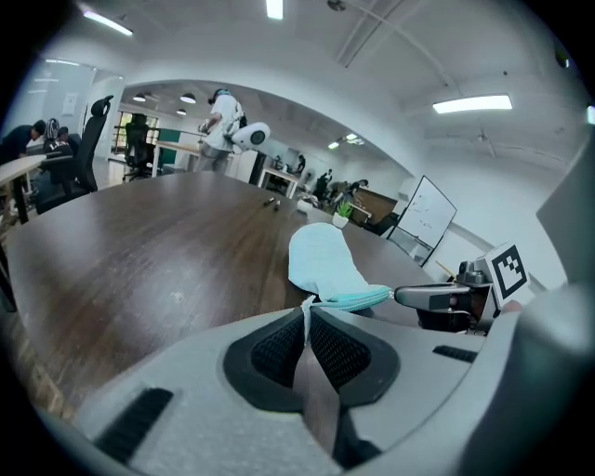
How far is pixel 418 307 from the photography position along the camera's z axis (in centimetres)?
14.8

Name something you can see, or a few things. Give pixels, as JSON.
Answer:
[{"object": "deeper teal zipper band", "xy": [358, 300]}]

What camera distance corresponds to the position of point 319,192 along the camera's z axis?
5217 millimetres

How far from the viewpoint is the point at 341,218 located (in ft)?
1.823

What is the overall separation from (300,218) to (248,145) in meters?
1.474

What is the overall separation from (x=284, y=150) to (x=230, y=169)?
3.649 m

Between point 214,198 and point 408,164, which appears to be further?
point 408,164

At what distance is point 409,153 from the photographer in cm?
252.8

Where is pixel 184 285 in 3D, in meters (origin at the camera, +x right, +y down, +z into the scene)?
(-0.128, 0.051, 0.120)

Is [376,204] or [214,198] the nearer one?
[214,198]

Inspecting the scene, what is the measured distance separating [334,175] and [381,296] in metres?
6.101

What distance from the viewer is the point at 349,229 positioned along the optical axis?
2.062 feet

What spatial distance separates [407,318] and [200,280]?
0.347 meters

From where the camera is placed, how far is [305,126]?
4607 mm

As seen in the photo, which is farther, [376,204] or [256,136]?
[376,204]

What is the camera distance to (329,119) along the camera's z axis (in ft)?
7.309

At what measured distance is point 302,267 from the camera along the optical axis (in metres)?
0.211

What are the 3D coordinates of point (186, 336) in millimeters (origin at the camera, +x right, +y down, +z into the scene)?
(-97, 81, 83)
